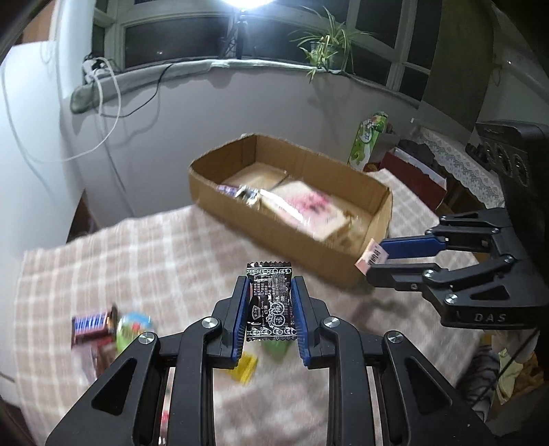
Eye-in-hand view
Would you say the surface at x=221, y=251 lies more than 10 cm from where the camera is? yep
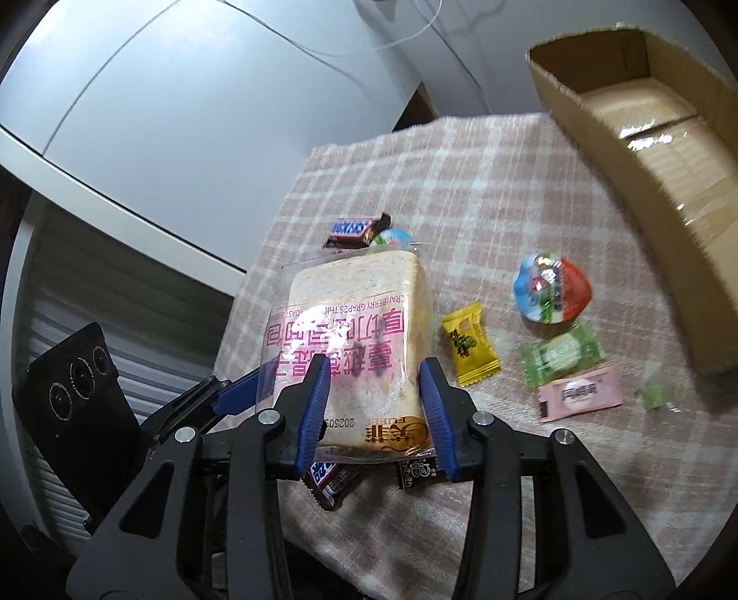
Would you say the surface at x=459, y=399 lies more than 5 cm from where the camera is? yep
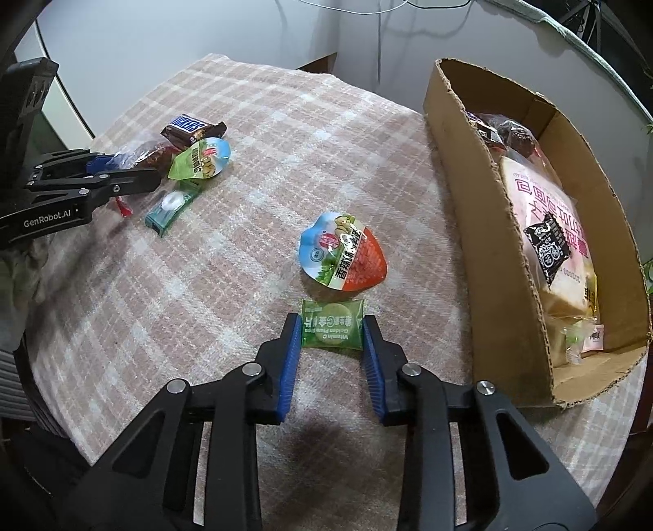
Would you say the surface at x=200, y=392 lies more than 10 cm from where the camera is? nope
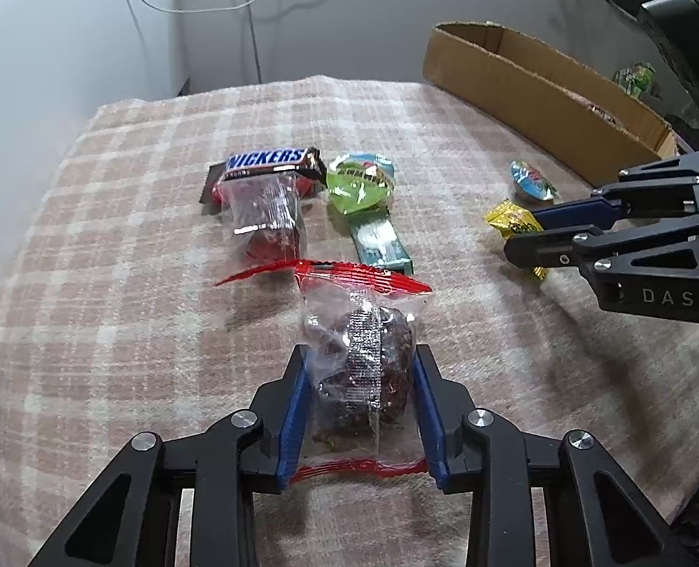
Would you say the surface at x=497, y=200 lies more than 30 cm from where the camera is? nope
